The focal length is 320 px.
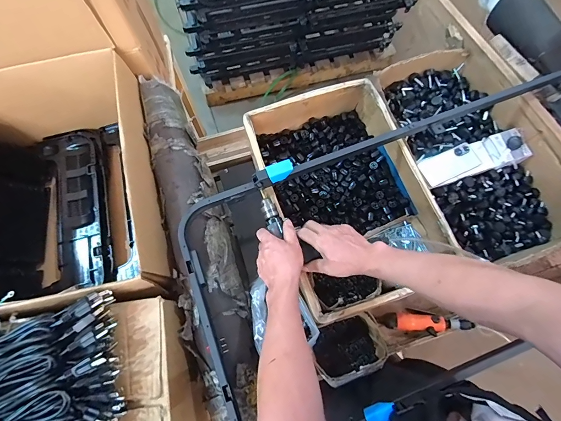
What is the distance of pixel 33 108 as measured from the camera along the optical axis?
85.7 cm

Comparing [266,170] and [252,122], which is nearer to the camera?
[266,170]

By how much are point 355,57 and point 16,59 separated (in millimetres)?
1529

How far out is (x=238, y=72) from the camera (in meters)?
1.69

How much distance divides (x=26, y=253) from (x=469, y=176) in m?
1.16

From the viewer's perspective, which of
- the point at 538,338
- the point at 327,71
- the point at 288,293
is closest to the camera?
the point at 538,338

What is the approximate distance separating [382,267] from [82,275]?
74.9 cm

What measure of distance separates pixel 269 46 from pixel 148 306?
145.0 centimetres

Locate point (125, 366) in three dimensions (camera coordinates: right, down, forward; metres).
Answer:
(-0.279, 0.280, 0.570)

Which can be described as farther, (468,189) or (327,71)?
(327,71)

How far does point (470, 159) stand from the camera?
0.83 m

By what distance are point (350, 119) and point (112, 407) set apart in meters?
0.85

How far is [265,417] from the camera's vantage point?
41.3cm

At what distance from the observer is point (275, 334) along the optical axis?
48.6 cm

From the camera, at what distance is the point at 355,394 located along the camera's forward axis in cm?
68.4

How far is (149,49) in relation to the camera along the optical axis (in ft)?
2.75

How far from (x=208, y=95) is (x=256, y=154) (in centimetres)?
112.8

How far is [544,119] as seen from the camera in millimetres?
764

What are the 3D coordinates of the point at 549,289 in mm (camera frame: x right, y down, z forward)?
(326, 95, 384)

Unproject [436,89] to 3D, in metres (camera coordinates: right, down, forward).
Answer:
(0.452, -0.351, 0.920)

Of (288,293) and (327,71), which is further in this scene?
(327,71)

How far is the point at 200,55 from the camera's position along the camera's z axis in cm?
151.0

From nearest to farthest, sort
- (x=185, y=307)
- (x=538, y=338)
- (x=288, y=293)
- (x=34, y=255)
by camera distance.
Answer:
(x=538, y=338) → (x=288, y=293) → (x=185, y=307) → (x=34, y=255)
